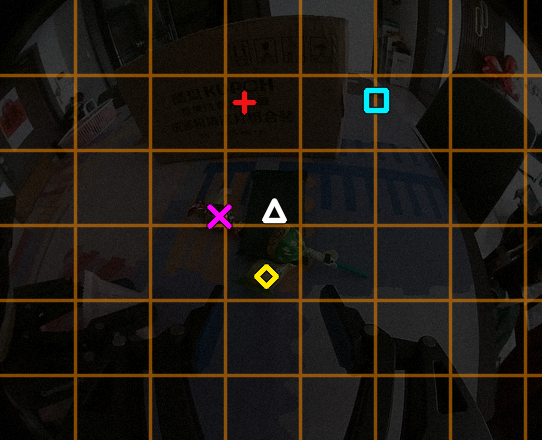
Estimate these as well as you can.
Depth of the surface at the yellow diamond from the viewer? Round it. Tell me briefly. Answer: It's 5in away.
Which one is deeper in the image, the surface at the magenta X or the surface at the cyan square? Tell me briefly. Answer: It would be the surface at the cyan square.
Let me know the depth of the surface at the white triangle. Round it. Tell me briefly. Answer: I'd say 7in.
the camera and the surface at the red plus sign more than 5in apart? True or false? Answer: True.
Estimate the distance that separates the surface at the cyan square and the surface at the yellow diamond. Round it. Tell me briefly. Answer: Somewhere around 15in.
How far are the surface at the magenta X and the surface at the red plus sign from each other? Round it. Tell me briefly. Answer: Best guess: 4in.
